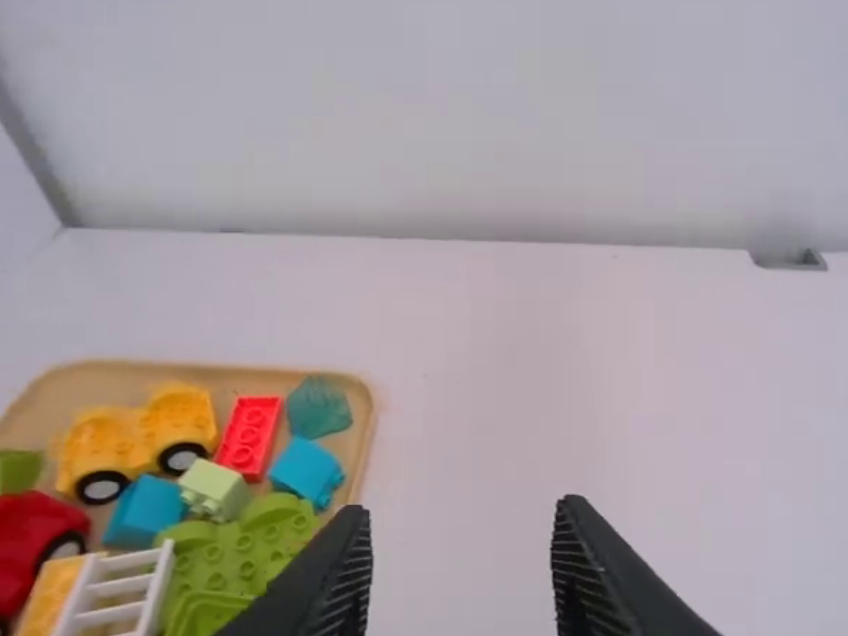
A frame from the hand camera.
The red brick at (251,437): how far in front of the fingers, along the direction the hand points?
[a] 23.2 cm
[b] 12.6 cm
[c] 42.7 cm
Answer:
a
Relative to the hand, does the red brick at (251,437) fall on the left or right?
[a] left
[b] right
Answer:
a
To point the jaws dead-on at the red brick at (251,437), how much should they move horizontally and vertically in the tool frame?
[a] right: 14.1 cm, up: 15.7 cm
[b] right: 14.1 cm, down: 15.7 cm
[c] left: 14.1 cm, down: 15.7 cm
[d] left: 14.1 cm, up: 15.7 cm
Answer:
c
